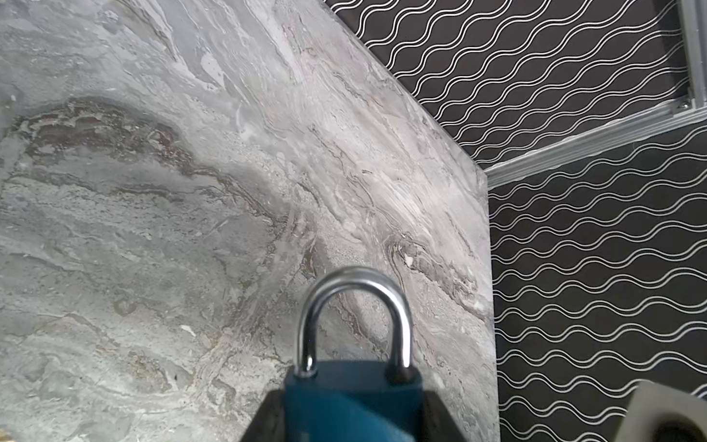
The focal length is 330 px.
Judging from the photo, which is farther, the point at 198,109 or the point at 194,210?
the point at 198,109

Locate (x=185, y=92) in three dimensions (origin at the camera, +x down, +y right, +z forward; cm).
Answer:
(-11.7, -16.4, 31.9)

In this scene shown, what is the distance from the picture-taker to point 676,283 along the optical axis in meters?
0.525

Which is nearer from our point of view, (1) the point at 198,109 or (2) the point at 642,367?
(1) the point at 198,109

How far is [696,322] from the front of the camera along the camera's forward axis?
19.35 inches

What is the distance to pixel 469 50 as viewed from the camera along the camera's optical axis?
587 mm

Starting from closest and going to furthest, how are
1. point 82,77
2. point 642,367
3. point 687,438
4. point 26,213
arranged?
point 687,438
point 26,213
point 82,77
point 642,367

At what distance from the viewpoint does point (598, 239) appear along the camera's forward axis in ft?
2.077

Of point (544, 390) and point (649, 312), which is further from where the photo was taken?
point (544, 390)

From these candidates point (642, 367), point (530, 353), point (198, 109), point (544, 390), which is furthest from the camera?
point (530, 353)

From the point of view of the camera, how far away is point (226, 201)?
32.4cm

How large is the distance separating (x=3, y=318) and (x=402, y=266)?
1.369 ft

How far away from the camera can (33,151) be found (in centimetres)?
23.2

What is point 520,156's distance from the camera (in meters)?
0.790

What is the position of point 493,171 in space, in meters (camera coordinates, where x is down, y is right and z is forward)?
(-0.119, 0.360, 0.833)

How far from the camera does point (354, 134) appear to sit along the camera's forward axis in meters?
0.486

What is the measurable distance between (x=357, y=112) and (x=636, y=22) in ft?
1.498

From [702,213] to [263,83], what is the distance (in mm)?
714

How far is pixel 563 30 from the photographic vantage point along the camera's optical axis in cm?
53.6

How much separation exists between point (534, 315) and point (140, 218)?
0.705 m

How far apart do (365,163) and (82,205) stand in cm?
33.8

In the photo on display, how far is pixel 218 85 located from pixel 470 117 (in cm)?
54.5

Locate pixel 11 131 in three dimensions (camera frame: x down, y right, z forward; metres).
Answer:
(-0.058, -0.237, 0.226)
